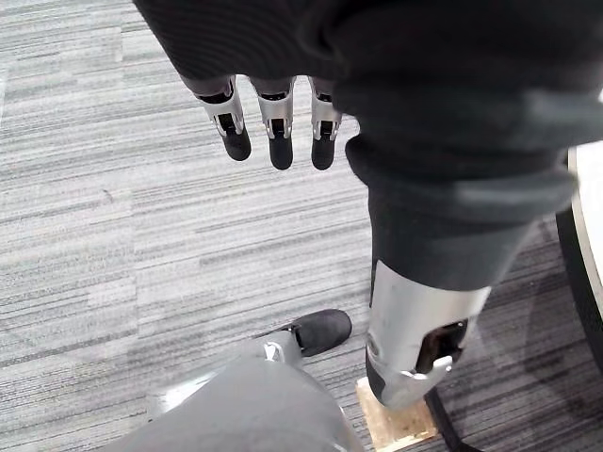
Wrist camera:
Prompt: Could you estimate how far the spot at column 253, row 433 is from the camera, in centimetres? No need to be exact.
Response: Somewhere near 16 cm.

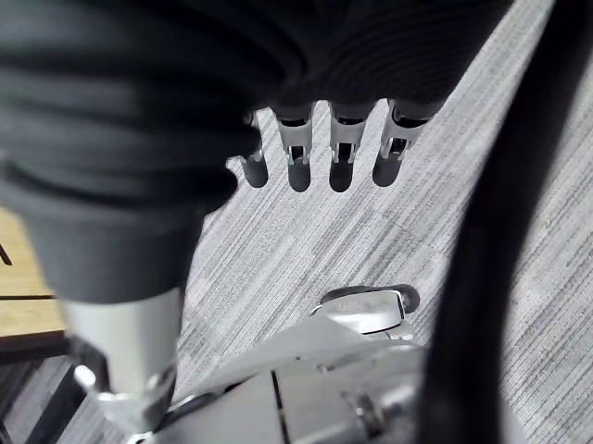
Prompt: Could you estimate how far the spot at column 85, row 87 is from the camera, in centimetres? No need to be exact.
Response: Somewhere near 4 cm.

